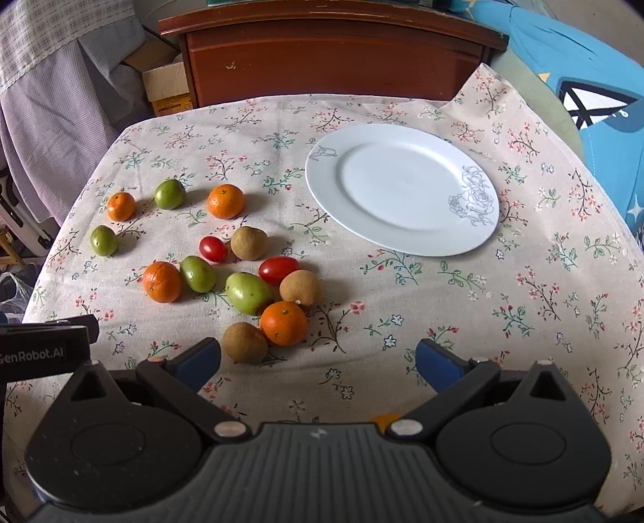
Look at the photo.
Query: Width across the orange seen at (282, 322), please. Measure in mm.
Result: 28 millimetres
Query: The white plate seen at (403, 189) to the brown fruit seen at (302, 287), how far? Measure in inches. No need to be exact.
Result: 6 inches
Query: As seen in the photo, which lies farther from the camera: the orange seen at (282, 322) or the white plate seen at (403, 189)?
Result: the white plate
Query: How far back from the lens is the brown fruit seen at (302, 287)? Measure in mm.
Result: 200 millimetres
